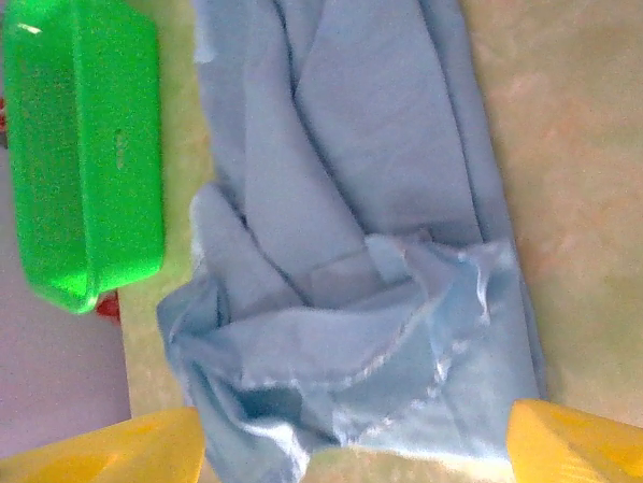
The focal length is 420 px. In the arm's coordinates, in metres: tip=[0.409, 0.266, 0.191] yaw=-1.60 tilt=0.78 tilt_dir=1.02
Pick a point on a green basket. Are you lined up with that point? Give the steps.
Green basket: pixel (86, 151)
Going straight down, the gripper lands at: (568, 298)
Gap right in the image: about -0.400 m
Gap up in the image: about 0.124 m
Image right, in the arm's axes = (cos(yaw), sin(yaw)) = (cos(-1.60), sin(-1.60)) = (-0.029, -1.000)
Image up, in the arm's axes = (-sin(yaw), cos(yaw)) = (1.000, -0.029)
Move = gap right * image right + gap up * image up = -0.400 * (-0.029, -1.000) + 0.124 * (1.000, -0.029) = (0.136, 0.396) m
Target = tip + move = (0.409, 0.266) + (0.136, 0.396) = (0.545, 0.662) m
Distance to move = sqrt(0.136^2 + 0.396^2) = 0.419 m
Lined up (within 0.02 m)? 0.419 >= 0.02, so no
